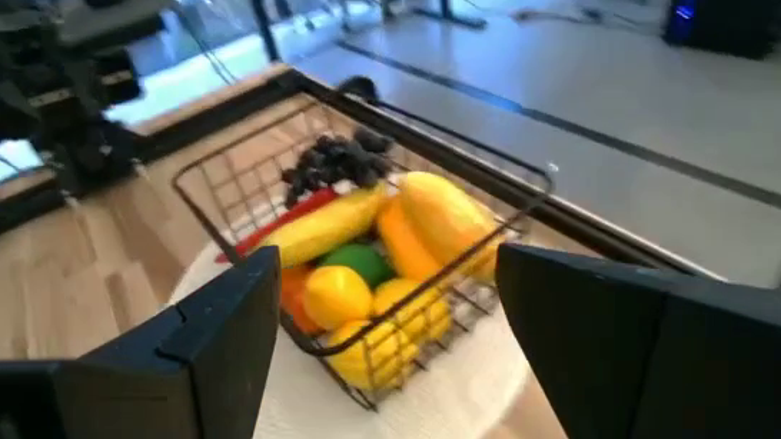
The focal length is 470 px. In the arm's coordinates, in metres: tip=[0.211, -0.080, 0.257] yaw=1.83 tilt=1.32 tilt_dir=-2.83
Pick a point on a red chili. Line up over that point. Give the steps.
Red chili: at (318, 199)
Spot straight below the gripper: below the picture
Gap right in the picture: about -0.083 m
Gap up in the picture: about 0.303 m
Picture right, in the arm's axes = (cos(yaw), sin(yaw)) = (cos(1.83), sin(1.83)) = (-0.256, 0.967)
Picture up, in the arm's axes = (-sin(yaw), cos(yaw)) = (-0.967, -0.256)
Move = gap right * picture right + gap up * picture up = -0.083 * (-0.256, 0.967) + 0.303 * (-0.967, -0.256) = (-0.272, -0.158) m
Target = tip + move = (0.211, -0.080) + (-0.272, -0.158) = (-0.061, -0.238) m
Distance to move = sqrt((-0.272)^2 + (-0.158)^2) = 0.315 m
Already lined up (within 0.02 m)? 0.315 >= 0.02, so no
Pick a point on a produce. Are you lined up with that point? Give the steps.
Produce: at (336, 292)
Spot straight below the gripper: below the picture
Gap right in the picture: about -0.059 m
Gap up in the picture: about 0.171 m
Picture right, in the arm's axes = (cos(yaw), sin(yaw)) = (cos(1.83), sin(1.83)) = (-0.256, 0.967)
Picture up, in the arm's axes = (-sin(yaw), cos(yaw)) = (-0.967, -0.256)
Move = gap right * picture right + gap up * picture up = -0.059 * (-0.256, 0.967) + 0.171 * (-0.967, -0.256) = (-0.150, -0.101) m
Target = tip + move = (0.211, -0.080) + (-0.150, -0.101) = (0.061, -0.181) m
Distance to move = sqrt((-0.150)^2 + (-0.101)^2) = 0.181 m
Lined up (within 0.02 m)? 0.181 >= 0.02, so no
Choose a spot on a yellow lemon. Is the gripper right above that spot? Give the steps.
Yellow lemon: at (422, 318)
Spot straight below the gripper: below the picture
Gap right in the picture: about 0.004 m
Gap up in the picture: about 0.161 m
Picture right, in the arm's axes = (cos(yaw), sin(yaw)) = (cos(1.83), sin(1.83)) = (-0.256, 0.967)
Picture up, in the arm's axes = (-sin(yaw), cos(yaw)) = (-0.967, -0.256)
Move = gap right * picture right + gap up * picture up = 0.004 * (-0.256, 0.967) + 0.161 * (-0.967, -0.256) = (-0.157, -0.037) m
Target = tip + move = (0.211, -0.080) + (-0.157, -0.037) = (0.054, -0.117) m
Distance to move = sqrt((-0.157)^2 + (-0.037)^2) = 0.161 m
Lined up (within 0.02 m)? 0.161 >= 0.02, so no
